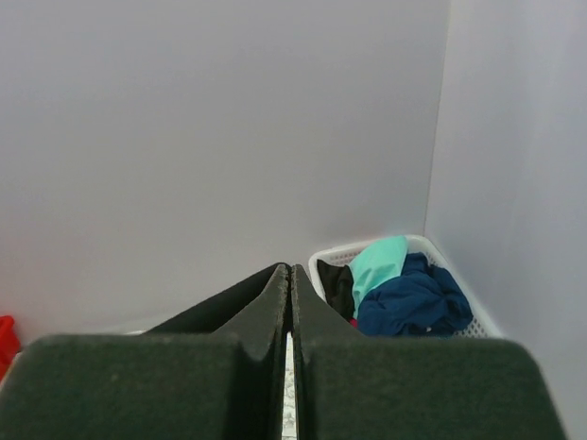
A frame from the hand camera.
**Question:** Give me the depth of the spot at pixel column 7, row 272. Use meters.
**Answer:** About 0.726 m

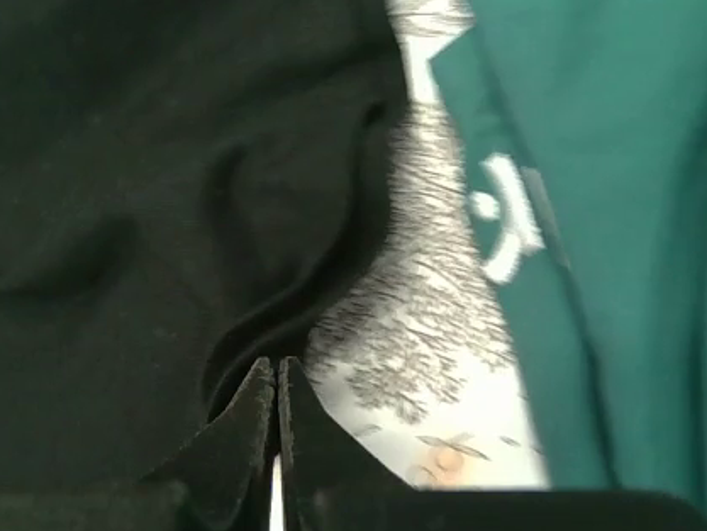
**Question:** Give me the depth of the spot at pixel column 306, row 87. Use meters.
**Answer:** About 0.196 m

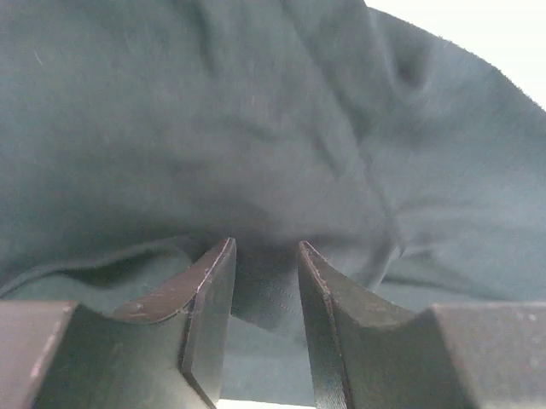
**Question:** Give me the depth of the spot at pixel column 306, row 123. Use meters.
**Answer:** About 0.144 m

